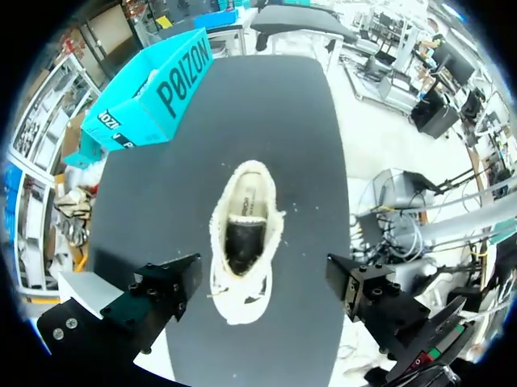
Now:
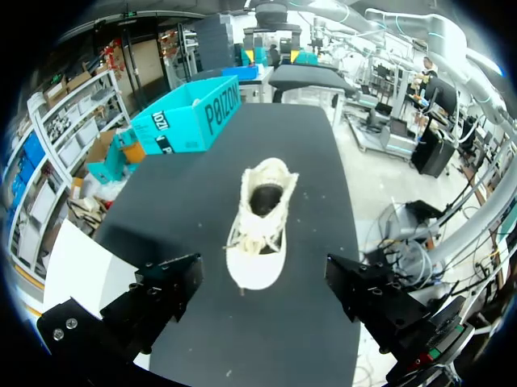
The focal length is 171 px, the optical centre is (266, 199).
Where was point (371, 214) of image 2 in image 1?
[366, 173]
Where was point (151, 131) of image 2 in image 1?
[103, 131]
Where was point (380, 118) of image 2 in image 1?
[380, 66]
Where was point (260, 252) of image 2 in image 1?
[245, 302]
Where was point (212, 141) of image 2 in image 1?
[176, 126]
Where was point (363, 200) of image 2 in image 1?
[358, 155]
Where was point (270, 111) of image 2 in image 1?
[250, 69]
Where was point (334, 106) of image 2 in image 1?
[329, 50]
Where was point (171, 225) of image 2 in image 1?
[151, 250]
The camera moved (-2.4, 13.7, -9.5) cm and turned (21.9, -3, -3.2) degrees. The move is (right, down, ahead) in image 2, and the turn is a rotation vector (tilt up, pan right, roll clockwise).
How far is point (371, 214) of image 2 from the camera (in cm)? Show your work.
Match in image 1: (366, 173)
Lens distortion: too large to triangulate
Depth by eye ≈ 116.0 cm
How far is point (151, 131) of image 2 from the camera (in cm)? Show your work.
Match in image 1: (103, 131)
Lens distortion: too large to triangulate
Depth by eye ≈ 43.1 cm
